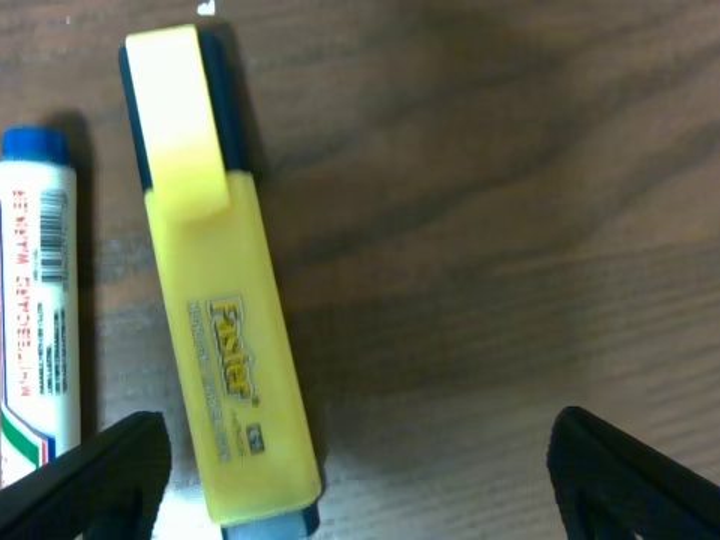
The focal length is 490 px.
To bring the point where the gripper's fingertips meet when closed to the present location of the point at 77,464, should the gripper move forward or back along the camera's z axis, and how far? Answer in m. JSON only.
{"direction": "back", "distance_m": 0.025}

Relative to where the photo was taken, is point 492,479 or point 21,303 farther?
point 492,479

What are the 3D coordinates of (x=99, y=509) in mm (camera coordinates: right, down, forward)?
(-40, 37, 74)

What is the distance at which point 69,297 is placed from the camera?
10.8cm

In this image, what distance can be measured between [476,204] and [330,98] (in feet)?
0.152

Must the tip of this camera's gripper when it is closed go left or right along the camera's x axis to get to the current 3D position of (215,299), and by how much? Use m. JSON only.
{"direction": "left", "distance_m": 0.030}

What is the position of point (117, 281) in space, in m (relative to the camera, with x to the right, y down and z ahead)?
(-0.059, 0.003, 0.118)

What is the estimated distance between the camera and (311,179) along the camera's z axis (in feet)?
0.403

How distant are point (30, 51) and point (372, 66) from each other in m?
0.085

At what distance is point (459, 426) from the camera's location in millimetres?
123

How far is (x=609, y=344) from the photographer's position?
127mm

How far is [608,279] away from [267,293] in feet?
0.289

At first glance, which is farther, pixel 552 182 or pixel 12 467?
pixel 552 182

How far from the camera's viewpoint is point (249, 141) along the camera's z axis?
122 mm

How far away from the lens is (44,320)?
0.338ft

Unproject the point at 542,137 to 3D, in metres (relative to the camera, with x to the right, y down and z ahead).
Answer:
(0.048, -0.035, 0.128)

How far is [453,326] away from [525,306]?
20 mm

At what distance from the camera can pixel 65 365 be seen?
0.347ft

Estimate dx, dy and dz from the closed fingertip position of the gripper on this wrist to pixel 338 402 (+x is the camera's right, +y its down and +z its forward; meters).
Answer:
(-0.004, -0.001, 0.026)

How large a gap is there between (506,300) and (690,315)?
0.051 metres

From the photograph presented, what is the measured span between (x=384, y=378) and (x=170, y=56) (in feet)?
0.295

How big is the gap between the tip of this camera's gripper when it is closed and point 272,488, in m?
0.024

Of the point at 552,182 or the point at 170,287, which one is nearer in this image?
the point at 170,287

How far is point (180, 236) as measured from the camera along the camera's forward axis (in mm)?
105

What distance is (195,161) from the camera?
10.5 cm
